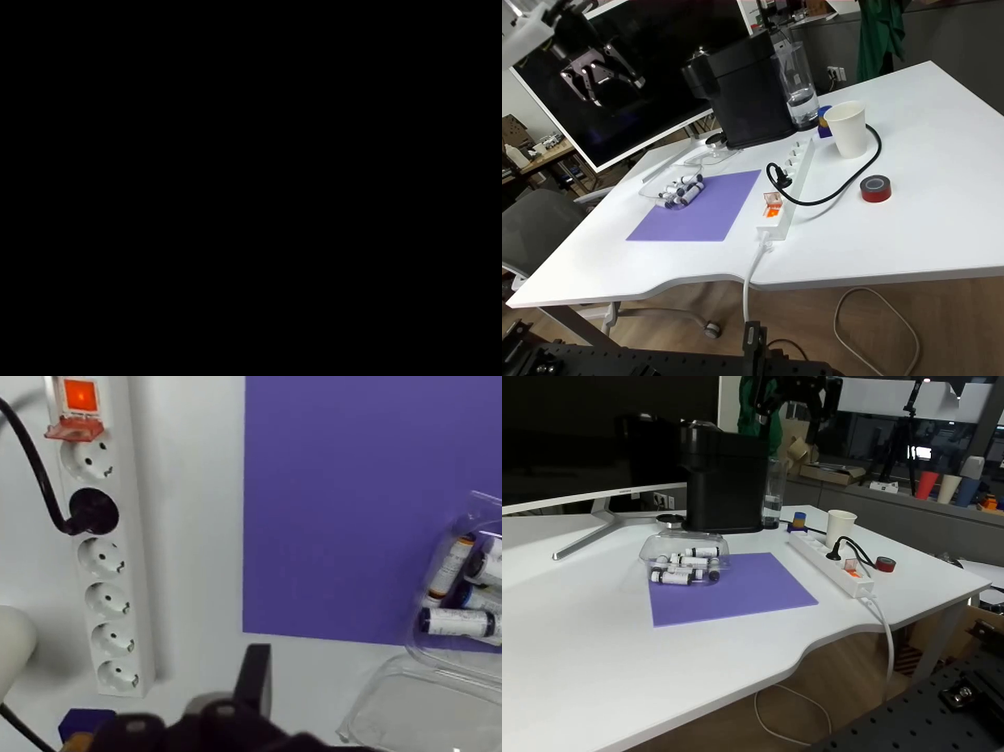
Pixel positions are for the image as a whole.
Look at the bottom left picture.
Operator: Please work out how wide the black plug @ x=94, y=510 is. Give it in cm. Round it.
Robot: 4 centimetres
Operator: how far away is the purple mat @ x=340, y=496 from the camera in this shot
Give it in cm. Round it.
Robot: 44 centimetres
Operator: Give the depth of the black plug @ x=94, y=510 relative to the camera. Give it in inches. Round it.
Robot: 16 inches
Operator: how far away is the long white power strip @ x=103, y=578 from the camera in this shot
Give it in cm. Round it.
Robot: 44 centimetres
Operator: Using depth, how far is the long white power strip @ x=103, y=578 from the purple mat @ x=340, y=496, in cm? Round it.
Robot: 22 centimetres
